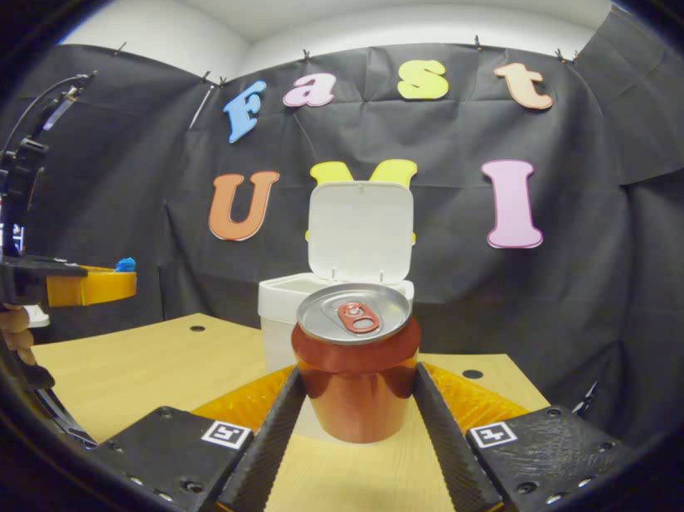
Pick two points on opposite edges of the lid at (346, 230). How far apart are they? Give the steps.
Actual size ≈ 19.1 cm
Endpoints: (308, 229), (412, 234)
Size in pixels = √((412 - 308)² + (234 - 229)²) = 104 px
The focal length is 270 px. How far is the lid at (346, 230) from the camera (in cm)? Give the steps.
Depth = focal length × actual size / size in pixels = 270 × 19.1 / 104 = 49.6 cm
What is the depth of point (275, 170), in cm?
89.4
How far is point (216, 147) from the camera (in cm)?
97.7
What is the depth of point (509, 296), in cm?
66.6
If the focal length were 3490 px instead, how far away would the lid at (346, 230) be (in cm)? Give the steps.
Depth = focal length × actual size / size in pixels = 3490 × 19.1 / 104 = 641.0 cm
